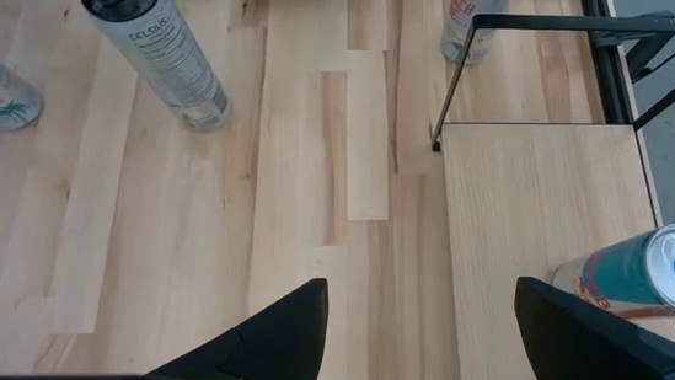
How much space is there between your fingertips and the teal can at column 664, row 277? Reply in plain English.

Straight-line range from the fingertips to the teal can at column 664, row 277: 18.3 cm.

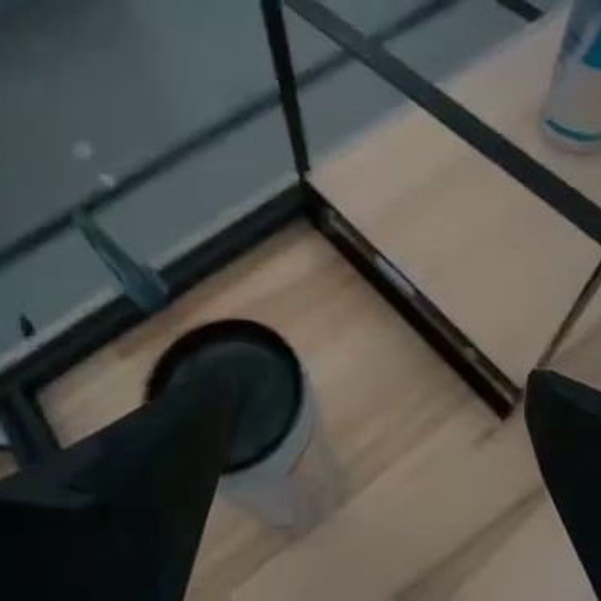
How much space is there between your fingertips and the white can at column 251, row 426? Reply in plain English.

Straight-line range from the fingertips to the white can at column 251, row 426: 7.5 cm.

